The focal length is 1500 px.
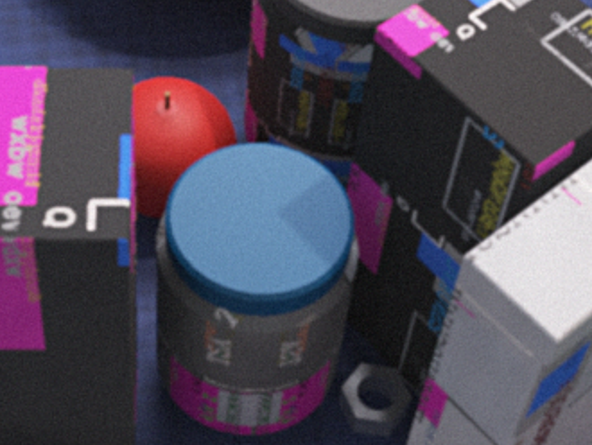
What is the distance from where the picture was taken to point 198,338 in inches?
22.95

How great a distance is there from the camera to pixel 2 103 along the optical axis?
1.585ft

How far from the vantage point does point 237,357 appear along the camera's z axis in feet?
1.915

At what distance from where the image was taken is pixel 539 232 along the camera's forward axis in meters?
0.467

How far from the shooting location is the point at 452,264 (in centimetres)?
57.6

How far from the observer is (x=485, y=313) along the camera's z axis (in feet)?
1.540

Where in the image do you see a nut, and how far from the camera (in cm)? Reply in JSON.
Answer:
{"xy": [377, 383], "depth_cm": 65.5}

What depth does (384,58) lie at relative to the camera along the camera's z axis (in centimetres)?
53.6

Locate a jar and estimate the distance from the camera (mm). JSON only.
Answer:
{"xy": [330, 17], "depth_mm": 614}

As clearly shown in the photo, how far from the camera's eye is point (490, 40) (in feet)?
1.736

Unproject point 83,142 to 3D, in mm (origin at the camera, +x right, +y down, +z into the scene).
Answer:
(-68, -25, 477)
